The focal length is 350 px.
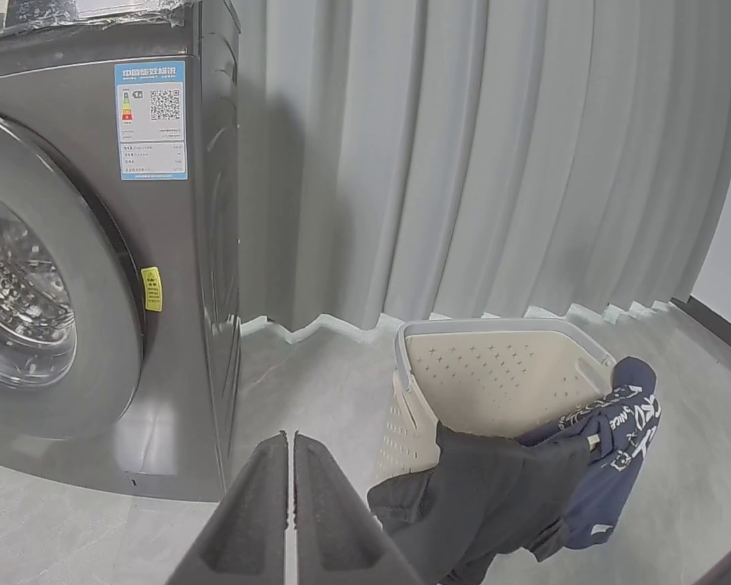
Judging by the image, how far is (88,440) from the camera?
428 mm

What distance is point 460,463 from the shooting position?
14.91 inches

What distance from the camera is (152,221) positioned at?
0.973 ft

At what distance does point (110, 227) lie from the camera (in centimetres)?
28.2

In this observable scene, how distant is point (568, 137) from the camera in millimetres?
983

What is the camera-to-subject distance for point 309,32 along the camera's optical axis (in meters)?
0.67

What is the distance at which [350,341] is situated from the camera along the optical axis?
3.625ft

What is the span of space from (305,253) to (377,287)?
0.25 m

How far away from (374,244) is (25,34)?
2.945ft

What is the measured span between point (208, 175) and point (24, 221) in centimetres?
20.3

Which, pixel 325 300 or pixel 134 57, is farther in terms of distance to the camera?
pixel 325 300

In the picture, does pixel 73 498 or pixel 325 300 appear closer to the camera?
pixel 73 498

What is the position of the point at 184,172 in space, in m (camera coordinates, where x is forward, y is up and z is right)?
(0.282, 0.110, -0.163)

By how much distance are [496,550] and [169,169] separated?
27.10 inches

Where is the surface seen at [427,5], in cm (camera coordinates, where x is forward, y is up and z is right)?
(75.0, 72.6, 20.0)

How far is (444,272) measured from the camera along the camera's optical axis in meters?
1.19

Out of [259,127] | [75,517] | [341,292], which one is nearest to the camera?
[75,517]
